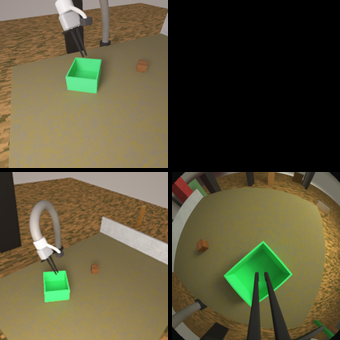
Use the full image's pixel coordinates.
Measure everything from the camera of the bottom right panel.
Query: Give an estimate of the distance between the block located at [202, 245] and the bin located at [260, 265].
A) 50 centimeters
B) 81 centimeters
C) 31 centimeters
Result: C
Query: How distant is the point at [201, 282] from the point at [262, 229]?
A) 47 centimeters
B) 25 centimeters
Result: A
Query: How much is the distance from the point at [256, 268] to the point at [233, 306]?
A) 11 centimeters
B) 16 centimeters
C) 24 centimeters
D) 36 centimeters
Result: C
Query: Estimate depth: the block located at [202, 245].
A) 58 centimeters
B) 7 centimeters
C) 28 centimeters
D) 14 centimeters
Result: C
